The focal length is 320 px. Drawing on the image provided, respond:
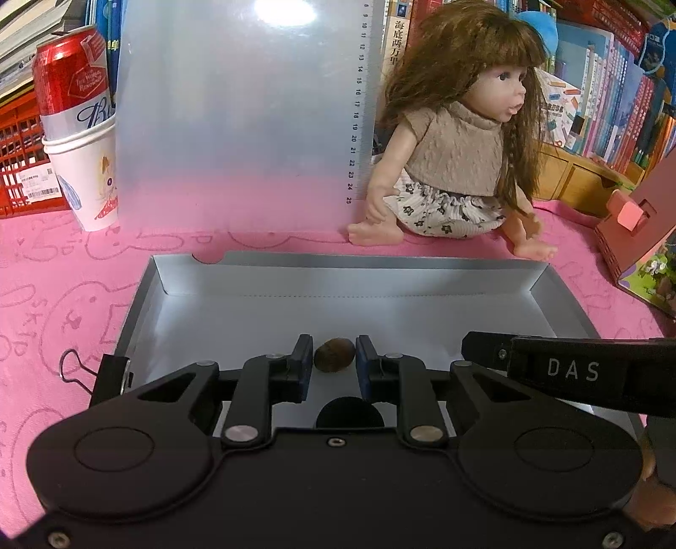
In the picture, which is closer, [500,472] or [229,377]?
[500,472]

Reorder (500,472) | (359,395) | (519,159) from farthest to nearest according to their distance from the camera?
(519,159), (359,395), (500,472)

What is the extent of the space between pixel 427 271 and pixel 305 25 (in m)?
0.21

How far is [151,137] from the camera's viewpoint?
0.21 meters

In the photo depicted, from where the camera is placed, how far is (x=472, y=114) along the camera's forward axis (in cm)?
22.9

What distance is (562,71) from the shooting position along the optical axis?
30.7 centimetres

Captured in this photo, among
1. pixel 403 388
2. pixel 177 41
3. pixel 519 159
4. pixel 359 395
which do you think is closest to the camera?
pixel 403 388

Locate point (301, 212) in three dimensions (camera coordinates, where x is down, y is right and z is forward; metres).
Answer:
(-0.045, -0.029, 0.259)

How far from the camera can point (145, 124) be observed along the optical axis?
0.671 feet

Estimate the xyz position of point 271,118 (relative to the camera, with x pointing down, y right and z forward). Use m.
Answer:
(-0.116, -0.051, 0.226)

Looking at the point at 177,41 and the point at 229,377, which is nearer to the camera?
the point at 229,377

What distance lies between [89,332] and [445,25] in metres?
0.34

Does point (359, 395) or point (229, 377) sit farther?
point (359, 395)

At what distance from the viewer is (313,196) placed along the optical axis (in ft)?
0.84

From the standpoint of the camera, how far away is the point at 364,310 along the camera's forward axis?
7.81 inches

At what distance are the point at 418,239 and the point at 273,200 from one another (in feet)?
0.42

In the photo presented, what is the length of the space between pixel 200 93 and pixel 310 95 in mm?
89

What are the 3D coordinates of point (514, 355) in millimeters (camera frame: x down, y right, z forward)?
(34, 67, 102)

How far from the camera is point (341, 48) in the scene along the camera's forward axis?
0.21 m

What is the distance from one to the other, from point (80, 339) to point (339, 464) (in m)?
0.19

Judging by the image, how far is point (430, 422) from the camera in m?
0.06

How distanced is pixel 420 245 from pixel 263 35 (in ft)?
0.72

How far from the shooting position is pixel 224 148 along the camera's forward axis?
0.23m
